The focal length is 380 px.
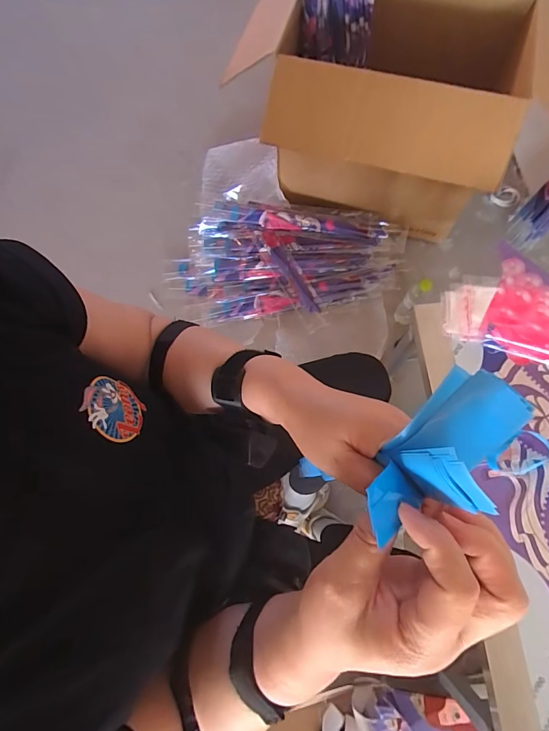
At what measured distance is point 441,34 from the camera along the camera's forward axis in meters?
1.139

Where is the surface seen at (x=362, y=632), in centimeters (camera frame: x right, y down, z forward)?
(4.5, 13.7, 19.4)

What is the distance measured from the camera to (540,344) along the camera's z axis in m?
0.696

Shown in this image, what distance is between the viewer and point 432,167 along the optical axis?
0.897 m

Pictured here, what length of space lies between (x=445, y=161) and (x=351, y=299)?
45.6 cm

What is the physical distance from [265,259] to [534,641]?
3.601 feet

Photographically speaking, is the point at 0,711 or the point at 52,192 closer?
the point at 0,711

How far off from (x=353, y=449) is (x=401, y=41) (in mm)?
1452

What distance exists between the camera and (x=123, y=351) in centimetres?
34.6

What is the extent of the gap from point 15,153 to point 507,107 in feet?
5.959

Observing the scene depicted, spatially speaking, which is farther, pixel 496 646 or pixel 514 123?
pixel 514 123

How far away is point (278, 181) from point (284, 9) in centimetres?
45.1

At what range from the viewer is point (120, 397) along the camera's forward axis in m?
0.277

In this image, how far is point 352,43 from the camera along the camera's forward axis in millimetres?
1044

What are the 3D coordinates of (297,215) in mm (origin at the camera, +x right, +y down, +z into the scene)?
(76, -488, 1232)

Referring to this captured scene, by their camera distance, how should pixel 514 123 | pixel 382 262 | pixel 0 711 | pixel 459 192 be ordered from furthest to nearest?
pixel 382 262 > pixel 459 192 > pixel 514 123 > pixel 0 711

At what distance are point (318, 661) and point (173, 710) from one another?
178 millimetres

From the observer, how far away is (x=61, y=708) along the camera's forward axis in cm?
19.0

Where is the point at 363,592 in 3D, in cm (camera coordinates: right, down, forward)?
(4.7, 11.9, 19.8)

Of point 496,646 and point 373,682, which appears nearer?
point 496,646

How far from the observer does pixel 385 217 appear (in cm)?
122.8

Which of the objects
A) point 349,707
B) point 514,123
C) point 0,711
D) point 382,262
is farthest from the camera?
point 382,262

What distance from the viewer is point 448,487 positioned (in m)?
0.181
